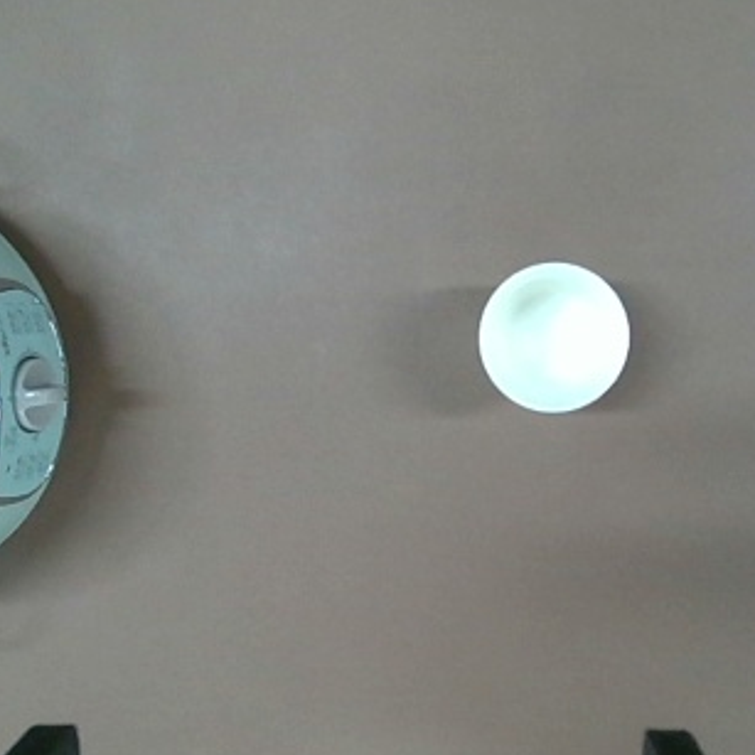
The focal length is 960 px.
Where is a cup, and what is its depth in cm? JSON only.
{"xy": [554, 338], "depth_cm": 52.4}
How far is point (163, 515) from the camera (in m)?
0.60
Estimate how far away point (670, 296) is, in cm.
56.9
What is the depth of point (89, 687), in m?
0.62
